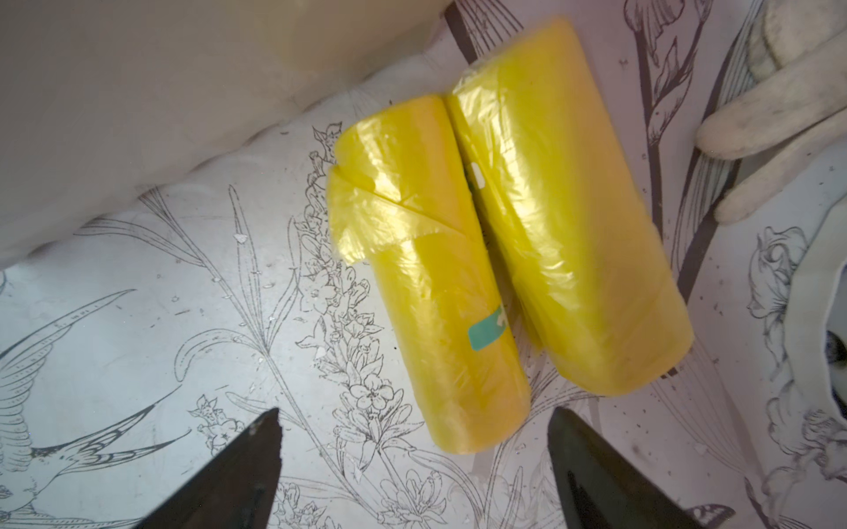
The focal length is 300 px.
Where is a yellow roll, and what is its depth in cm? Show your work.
Location: (404, 223)
Edges: (372, 116), (472, 452)
Size in the image = √((472 - 372)² + (452 - 116)²) = 351 px
True size ≈ 12.9 cm
Distance from the camera = focal length × true size / size in the image = 300 × 12.9 / 351 = 11.0 cm
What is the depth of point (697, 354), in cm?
16.9
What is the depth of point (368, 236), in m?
0.108
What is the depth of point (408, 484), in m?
0.176
